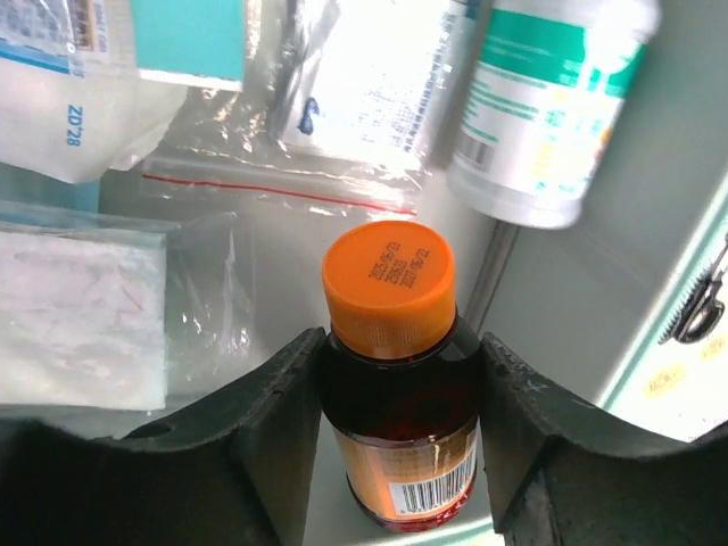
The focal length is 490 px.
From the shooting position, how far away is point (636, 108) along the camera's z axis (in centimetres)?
13.9

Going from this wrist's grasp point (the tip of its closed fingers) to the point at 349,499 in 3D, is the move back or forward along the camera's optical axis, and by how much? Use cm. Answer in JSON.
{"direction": "forward", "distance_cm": 2.3}

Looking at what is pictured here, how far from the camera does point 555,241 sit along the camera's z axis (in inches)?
6.75

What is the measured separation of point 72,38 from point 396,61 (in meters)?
0.080

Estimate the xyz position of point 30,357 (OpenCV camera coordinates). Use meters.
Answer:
(-0.093, 0.024, 0.144)

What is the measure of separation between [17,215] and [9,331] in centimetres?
3.4

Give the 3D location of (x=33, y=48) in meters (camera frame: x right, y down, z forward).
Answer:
(-0.061, -0.042, 0.096)

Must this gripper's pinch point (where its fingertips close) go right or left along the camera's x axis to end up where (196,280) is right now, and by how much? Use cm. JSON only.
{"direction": "left", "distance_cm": 6.2}

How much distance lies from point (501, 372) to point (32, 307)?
0.120m

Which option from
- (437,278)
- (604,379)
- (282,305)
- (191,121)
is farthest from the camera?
(282,305)

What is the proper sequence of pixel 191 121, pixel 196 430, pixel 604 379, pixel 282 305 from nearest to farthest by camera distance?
pixel 196 430 → pixel 191 121 → pixel 604 379 → pixel 282 305

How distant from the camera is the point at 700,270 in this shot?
0.128 meters

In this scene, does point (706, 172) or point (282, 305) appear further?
point (282, 305)

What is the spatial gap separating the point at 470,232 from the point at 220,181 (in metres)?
0.098

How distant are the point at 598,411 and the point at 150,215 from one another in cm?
12.0

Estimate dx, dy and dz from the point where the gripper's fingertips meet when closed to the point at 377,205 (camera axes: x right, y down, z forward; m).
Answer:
(-0.006, -0.044, 0.022)

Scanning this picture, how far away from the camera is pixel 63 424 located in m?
0.165

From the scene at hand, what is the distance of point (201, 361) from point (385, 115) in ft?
0.361

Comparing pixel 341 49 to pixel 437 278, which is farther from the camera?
pixel 341 49

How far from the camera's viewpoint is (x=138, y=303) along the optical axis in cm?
13.9

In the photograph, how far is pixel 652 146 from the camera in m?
0.134

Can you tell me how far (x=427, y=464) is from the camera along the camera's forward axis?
0.124 meters

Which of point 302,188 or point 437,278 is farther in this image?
point 302,188

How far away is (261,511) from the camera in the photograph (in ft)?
0.258

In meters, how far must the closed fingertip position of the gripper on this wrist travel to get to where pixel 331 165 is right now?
0.057

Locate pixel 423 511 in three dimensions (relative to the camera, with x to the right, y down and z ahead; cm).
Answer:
(1.8, 7.2, 14.5)

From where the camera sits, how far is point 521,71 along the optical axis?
0.126m
